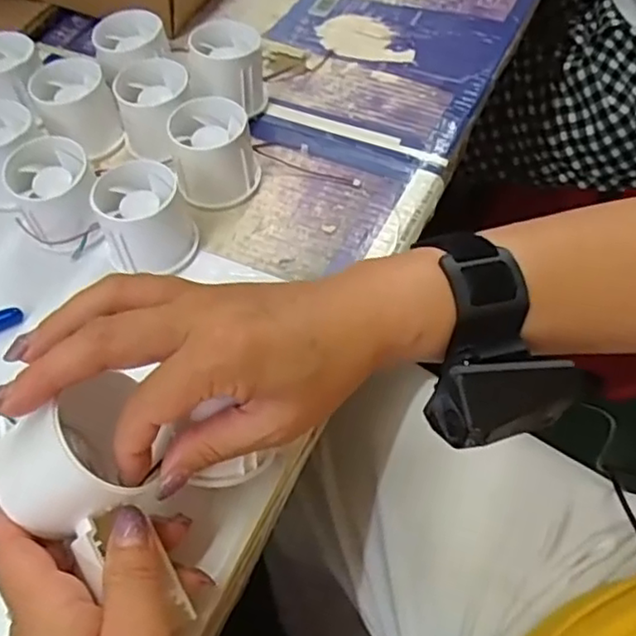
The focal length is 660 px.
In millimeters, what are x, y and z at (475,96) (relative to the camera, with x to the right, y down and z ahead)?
(118, -166, 494)

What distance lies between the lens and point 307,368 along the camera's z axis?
26.2cm

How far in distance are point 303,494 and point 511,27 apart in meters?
0.411

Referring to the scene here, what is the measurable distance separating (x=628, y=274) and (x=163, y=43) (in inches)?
14.05

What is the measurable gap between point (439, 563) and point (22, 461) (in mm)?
281

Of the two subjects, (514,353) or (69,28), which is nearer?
(514,353)

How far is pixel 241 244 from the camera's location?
41.9 cm

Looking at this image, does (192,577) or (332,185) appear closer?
(192,577)

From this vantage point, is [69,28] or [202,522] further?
[69,28]

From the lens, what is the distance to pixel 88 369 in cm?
25.2

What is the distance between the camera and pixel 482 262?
0.296 metres

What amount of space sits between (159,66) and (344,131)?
13.8 centimetres

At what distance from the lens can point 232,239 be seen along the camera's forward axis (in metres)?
0.422

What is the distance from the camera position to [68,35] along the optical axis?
560 mm

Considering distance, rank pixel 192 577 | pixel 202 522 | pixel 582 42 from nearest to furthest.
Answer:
pixel 192 577, pixel 202 522, pixel 582 42

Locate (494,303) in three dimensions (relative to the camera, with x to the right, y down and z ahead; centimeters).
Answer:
(7.7, -0.6, 29.0)

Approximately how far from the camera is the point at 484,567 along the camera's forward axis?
42.9 cm

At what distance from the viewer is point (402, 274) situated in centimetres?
29.8

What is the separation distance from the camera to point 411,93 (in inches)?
19.39

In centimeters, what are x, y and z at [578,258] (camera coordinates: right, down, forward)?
(12.2, -2.8, 31.2)

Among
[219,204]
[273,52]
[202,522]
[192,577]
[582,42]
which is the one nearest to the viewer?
[192,577]

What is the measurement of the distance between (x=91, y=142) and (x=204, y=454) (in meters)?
0.282

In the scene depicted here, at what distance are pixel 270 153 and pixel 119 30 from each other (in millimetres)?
155
